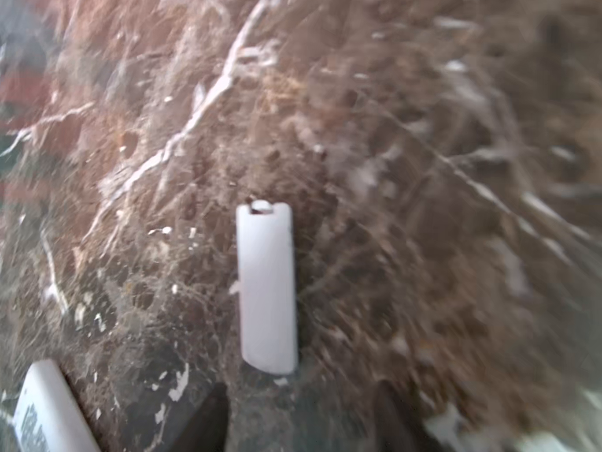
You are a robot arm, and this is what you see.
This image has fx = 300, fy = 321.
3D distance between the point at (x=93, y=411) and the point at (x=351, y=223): 20 centimeters
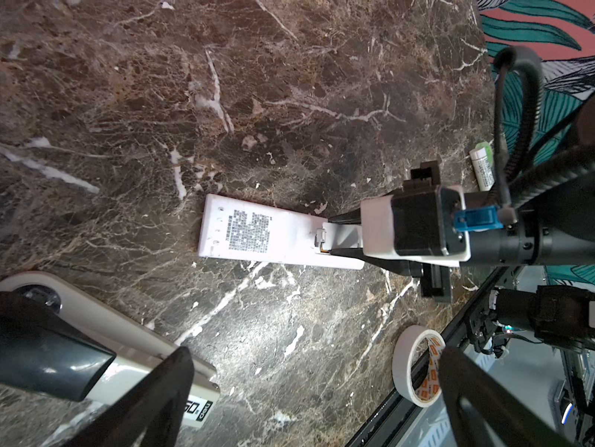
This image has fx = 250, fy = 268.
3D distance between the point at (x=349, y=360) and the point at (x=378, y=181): 21 centimeters
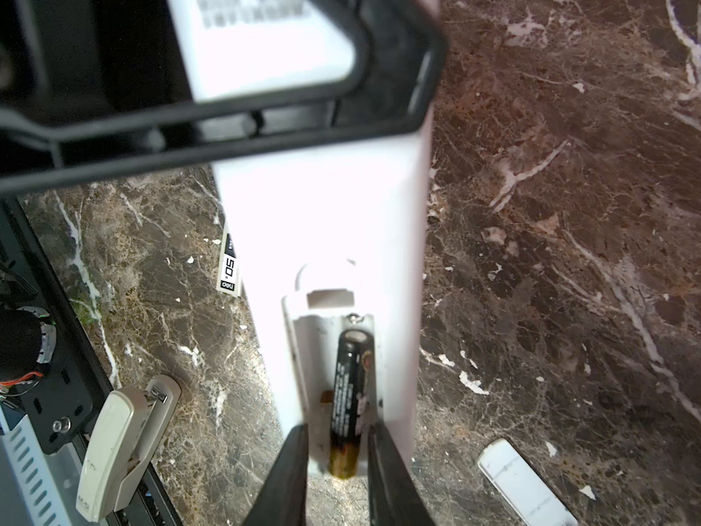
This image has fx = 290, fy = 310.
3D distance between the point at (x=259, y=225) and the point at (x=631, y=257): 25 centimeters
